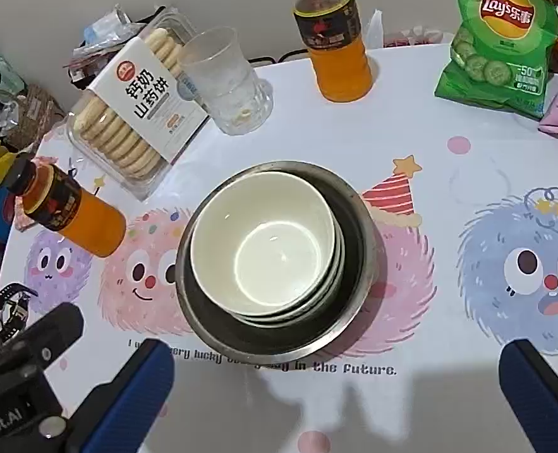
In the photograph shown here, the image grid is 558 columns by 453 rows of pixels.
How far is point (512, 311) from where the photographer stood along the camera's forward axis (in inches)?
11.26

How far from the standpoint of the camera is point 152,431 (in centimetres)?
35.3

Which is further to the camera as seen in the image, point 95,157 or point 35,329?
point 95,157

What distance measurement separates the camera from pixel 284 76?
1.593ft

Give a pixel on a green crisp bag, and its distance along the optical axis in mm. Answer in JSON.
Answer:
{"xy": [504, 32], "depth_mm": 299}

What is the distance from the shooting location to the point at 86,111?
396 millimetres

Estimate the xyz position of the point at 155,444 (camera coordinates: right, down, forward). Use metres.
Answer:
(-0.136, 0.224, 0.346)

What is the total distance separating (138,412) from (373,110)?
40.0 centimetres

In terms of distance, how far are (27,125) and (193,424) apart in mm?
1384

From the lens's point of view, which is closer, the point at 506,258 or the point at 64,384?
the point at 506,258

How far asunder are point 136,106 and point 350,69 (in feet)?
0.812

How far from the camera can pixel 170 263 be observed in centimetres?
42.6

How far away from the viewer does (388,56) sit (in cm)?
44.6

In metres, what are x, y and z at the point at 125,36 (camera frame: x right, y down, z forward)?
(-0.437, -0.513, 0.920)

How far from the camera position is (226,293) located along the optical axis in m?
0.296

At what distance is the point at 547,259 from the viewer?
0.290 m

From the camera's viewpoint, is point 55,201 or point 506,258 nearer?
point 506,258

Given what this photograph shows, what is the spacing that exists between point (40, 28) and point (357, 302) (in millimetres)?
1378
